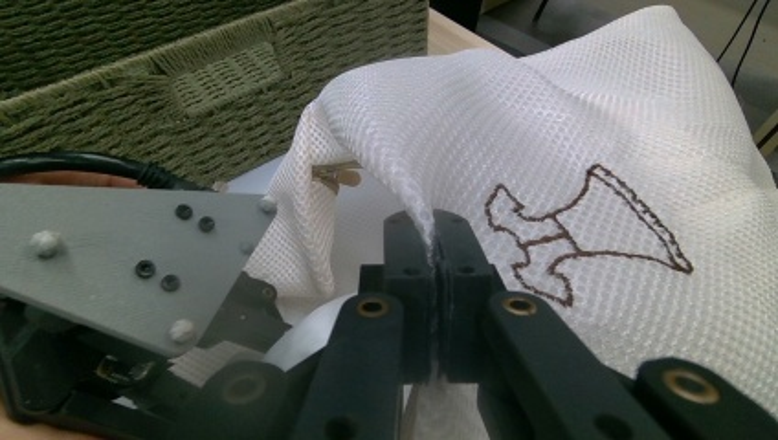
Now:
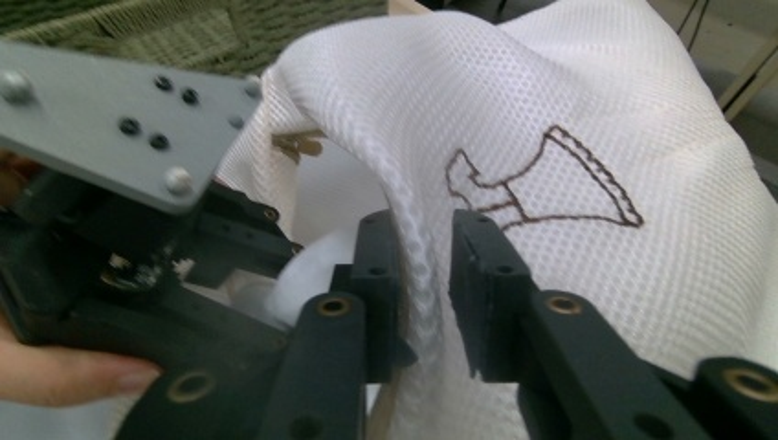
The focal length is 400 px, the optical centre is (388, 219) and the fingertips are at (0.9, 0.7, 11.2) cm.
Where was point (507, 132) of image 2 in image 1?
[550, 167]
